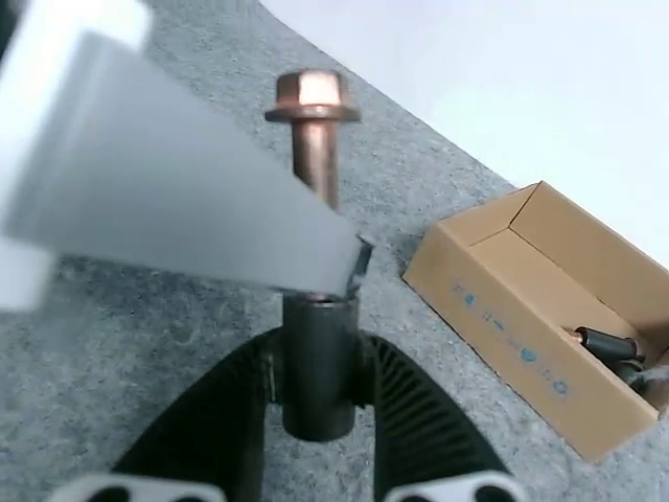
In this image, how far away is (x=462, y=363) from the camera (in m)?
0.28

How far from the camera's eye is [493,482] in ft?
0.24

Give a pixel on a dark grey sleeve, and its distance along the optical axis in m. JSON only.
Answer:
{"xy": [316, 357], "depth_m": 0.106}

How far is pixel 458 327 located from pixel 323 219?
0.726 ft

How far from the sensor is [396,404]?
0.10m

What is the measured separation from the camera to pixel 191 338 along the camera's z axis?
0.23 m

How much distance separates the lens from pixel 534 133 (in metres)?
0.46

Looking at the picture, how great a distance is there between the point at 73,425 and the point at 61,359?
3.3 centimetres

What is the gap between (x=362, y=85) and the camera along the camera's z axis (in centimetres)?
55.6

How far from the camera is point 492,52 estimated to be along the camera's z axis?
463 millimetres

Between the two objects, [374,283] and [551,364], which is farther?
[374,283]

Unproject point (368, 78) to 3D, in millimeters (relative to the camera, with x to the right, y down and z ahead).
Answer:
(26, -208, 569)

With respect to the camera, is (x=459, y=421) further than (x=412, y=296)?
No

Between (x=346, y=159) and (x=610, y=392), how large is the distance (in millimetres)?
269

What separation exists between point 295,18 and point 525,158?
356 mm

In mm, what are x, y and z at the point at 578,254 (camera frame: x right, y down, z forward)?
(182, 2, 372)

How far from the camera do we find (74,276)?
0.784ft

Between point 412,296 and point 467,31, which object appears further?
point 467,31
